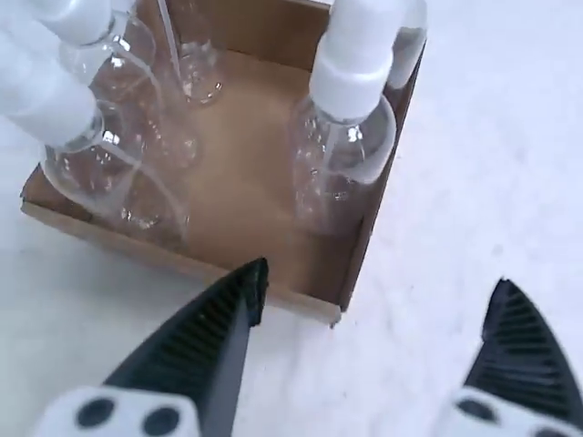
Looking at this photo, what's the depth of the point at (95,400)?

Approx. 7.4 cm.

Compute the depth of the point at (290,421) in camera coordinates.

Approx. 21.0 cm.

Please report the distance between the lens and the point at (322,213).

Approx. 22.3 cm.

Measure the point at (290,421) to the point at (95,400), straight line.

Approx. 15.6 cm.

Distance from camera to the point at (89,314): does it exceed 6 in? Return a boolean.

True

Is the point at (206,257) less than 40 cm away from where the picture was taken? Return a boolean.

True

